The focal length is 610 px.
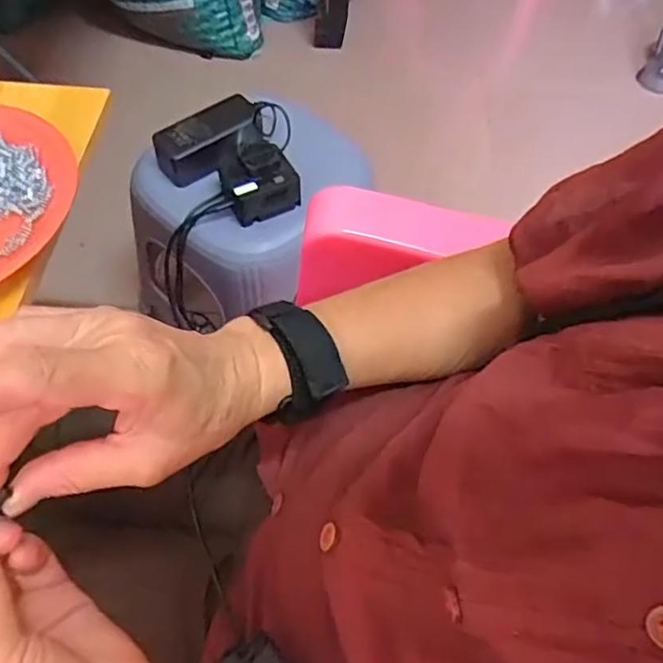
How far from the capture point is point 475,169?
1.550m

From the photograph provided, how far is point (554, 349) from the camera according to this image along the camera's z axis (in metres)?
0.275

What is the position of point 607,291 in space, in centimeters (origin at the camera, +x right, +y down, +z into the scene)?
(11.1, -1.7, 25.3)

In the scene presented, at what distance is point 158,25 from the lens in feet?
4.155

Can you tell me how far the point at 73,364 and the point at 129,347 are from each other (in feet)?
0.080

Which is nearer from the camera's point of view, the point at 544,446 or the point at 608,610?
the point at 608,610

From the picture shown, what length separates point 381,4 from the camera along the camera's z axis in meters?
1.397

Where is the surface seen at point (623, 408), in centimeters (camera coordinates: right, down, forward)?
(10.1, 2.6, 21.9)

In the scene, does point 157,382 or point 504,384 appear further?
point 504,384

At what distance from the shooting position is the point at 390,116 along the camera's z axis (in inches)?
59.15

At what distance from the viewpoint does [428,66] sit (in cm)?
145.0

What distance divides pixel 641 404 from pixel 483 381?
0.072m

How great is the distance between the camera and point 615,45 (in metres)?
1.506

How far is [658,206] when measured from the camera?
243 millimetres

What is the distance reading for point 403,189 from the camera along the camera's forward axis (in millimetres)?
1550

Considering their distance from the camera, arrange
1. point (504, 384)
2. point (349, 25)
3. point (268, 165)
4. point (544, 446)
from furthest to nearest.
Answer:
point (349, 25), point (268, 165), point (504, 384), point (544, 446)

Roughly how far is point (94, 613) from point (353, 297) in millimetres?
198

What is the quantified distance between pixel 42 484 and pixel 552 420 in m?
0.206

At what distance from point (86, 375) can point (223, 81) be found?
134.5 cm

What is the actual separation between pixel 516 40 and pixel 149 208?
3.752ft

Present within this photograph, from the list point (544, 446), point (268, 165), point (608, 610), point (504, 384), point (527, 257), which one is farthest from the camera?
point (268, 165)

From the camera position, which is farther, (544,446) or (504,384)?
(504,384)

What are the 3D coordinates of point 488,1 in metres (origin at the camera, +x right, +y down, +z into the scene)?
(0.387, -0.825, 1.513)
